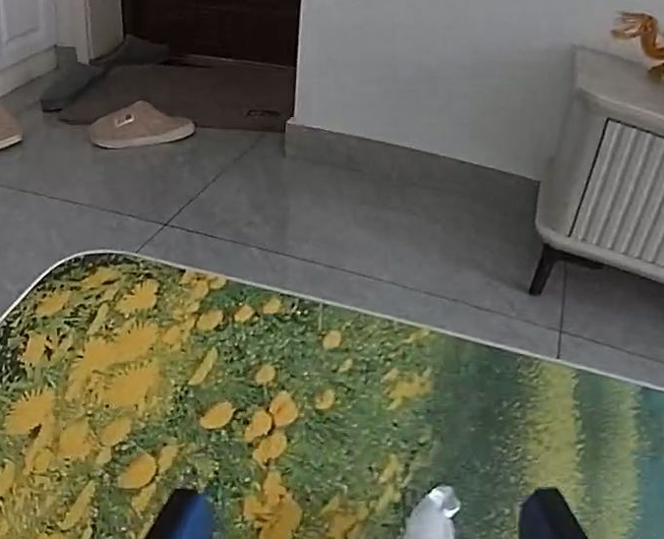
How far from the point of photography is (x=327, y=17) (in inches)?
49.10

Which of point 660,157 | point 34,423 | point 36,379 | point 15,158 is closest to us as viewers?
point 34,423

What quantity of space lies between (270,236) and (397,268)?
0.260 meters

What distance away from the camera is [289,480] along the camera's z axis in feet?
0.761

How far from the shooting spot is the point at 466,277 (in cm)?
111.3

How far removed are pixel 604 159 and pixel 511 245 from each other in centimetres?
34.8

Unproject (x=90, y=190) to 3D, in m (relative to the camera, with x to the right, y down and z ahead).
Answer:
(-0.556, -0.192, 1.315)

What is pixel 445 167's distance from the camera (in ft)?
4.325

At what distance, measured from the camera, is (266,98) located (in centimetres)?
173.9

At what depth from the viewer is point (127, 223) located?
1.210 m

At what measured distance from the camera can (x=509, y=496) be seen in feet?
0.748

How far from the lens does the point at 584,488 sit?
0.231 metres

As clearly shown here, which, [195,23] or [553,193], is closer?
[553,193]

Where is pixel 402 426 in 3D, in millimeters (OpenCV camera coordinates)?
(31, 68, 256)

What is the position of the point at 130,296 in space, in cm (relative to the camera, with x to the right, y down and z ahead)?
(-11.0, 1.3, 31.7)

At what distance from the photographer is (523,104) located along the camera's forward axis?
117.2 centimetres

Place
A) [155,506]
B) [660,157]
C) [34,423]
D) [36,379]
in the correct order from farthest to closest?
[660,157], [36,379], [34,423], [155,506]

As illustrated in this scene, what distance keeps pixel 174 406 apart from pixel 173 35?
2.088 metres

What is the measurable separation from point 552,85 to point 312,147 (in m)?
0.576

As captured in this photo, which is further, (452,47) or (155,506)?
(452,47)

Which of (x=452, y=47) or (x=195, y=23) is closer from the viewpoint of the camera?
(x=452, y=47)

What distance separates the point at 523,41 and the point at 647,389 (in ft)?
3.248

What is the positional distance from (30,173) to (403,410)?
1.397m
